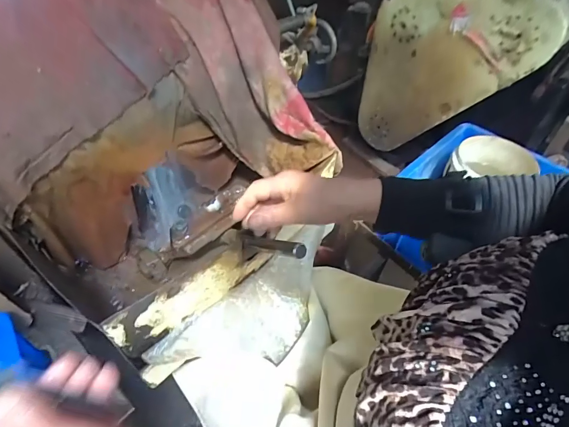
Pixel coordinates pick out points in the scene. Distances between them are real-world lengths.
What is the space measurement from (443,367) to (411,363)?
0.020 meters

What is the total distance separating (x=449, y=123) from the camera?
153.5cm

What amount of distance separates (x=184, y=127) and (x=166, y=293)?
301 millimetres

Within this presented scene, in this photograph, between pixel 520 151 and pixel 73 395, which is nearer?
pixel 73 395

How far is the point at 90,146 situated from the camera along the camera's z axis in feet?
1.721

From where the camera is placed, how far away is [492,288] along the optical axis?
0.239 m

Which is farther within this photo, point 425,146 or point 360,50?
point 360,50

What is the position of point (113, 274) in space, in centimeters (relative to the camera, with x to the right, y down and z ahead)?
(-31.8, 11.3, 67.9)

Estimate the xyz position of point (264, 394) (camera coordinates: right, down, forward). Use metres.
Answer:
(-0.031, 0.275, 0.555)

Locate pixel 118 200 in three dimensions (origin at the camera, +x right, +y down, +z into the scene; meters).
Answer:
(-0.280, -0.022, 0.616)

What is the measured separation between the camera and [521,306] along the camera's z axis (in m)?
0.224

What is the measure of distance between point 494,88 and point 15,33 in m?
1.372

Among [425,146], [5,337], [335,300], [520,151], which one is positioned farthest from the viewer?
[425,146]

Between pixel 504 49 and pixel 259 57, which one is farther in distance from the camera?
pixel 504 49

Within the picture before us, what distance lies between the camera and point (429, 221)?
376mm

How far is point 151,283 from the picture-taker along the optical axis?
69.2cm

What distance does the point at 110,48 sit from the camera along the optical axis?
51.2cm

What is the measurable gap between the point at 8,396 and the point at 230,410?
0.353m

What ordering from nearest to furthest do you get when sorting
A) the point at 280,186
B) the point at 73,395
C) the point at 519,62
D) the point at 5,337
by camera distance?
1. the point at 73,395
2. the point at 280,186
3. the point at 5,337
4. the point at 519,62

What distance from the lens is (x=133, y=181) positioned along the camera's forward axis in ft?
2.017

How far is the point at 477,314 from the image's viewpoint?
22.5cm

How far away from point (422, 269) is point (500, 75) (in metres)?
0.846

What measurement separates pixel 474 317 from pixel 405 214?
16.2cm
